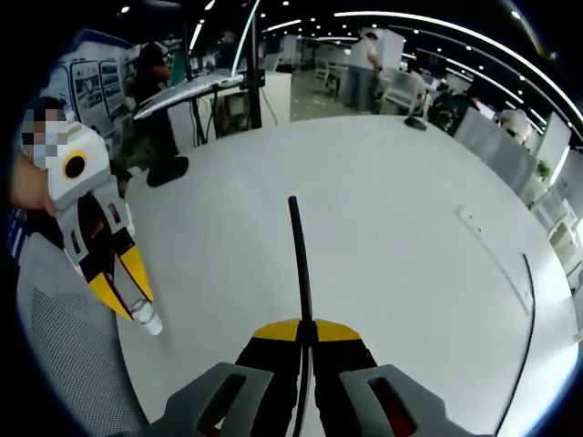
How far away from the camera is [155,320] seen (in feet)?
0.36

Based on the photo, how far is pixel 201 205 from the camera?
0.26 metres

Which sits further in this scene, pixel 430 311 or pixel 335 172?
pixel 335 172

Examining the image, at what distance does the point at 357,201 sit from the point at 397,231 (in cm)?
7.6

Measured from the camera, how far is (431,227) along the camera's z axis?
0.26 m

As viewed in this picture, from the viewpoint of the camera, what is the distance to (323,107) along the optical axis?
107.67 inches

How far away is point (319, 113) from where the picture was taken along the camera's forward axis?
2539 mm

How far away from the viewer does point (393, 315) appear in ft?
0.57

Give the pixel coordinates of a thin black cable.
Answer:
(298, 256)

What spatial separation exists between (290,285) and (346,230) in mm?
103

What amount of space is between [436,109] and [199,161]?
2511mm

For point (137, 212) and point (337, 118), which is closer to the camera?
point (137, 212)

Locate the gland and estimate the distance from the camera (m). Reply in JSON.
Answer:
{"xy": [150, 320], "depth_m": 0.105}

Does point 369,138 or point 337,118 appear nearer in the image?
point 369,138

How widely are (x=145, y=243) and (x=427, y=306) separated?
386mm

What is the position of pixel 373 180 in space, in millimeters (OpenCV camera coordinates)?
(130, -81, 321)

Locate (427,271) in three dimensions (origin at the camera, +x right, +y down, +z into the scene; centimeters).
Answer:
(16.7, 6.0, 20.8)

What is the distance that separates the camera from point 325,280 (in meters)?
0.20

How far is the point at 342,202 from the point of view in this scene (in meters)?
0.28
